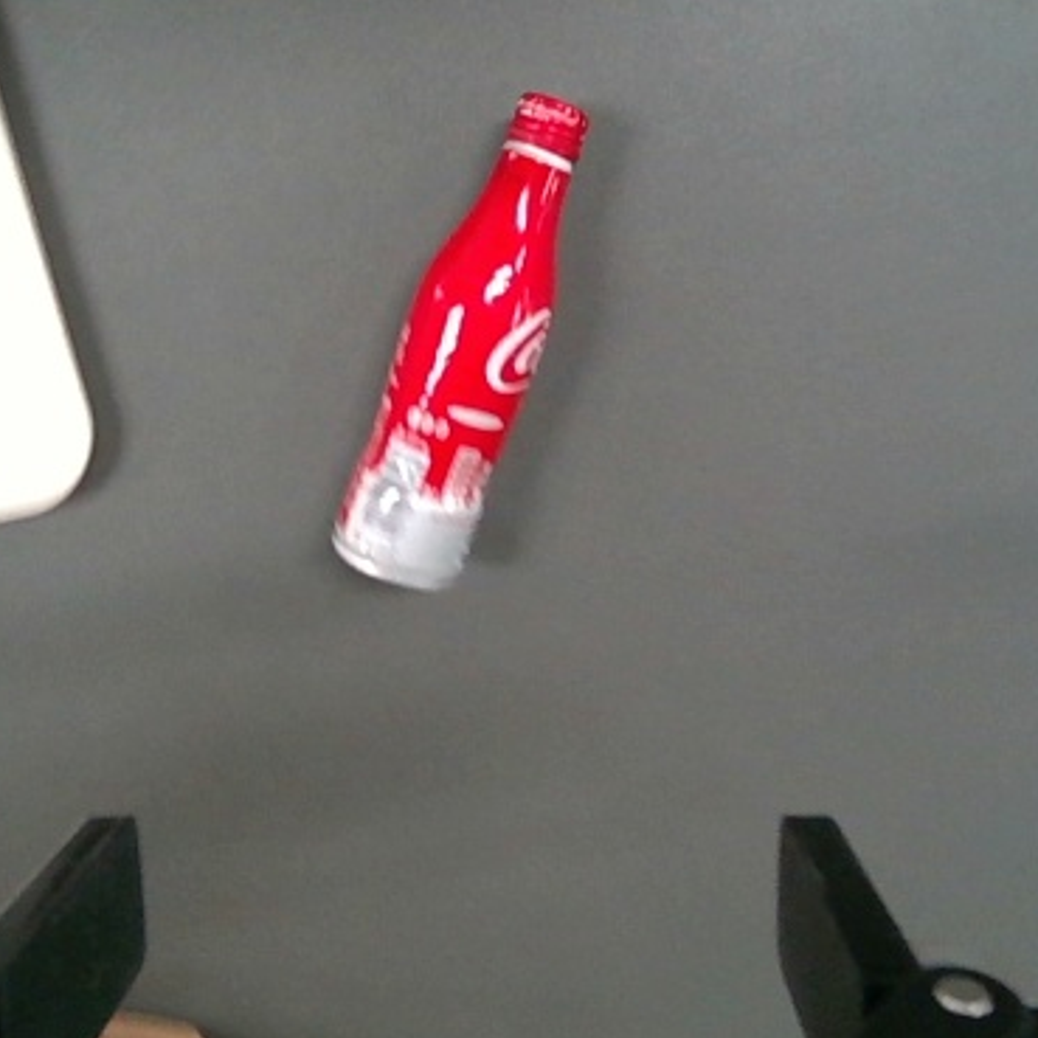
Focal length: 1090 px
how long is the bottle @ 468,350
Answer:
Taking its longest dimension, the bottle @ 468,350 measures about 19 cm.
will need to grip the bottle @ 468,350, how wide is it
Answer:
The estimated width of the bottle @ 468,350 is 5 cm.
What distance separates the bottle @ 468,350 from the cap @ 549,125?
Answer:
A straight line from the bottle @ 468,350 to the cap @ 549,125 would be 9 cm long.
